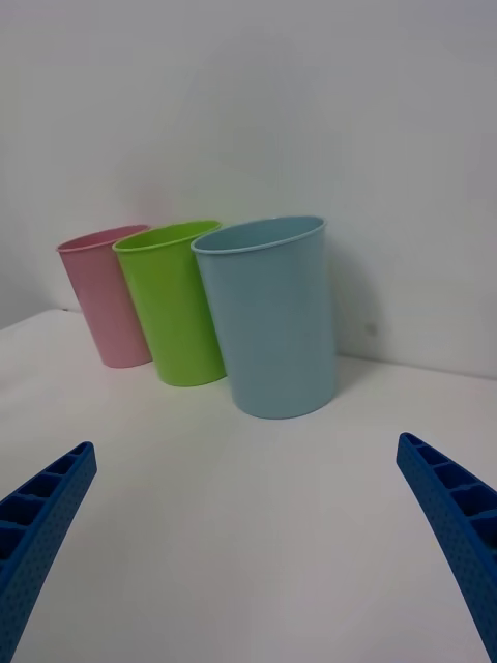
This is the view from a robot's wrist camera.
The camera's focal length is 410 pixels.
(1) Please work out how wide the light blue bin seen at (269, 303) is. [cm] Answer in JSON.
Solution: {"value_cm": 14.3}
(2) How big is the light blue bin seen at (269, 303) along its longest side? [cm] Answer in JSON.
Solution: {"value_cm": 26.6}
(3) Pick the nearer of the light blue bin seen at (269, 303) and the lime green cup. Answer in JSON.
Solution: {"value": "light blue bin"}
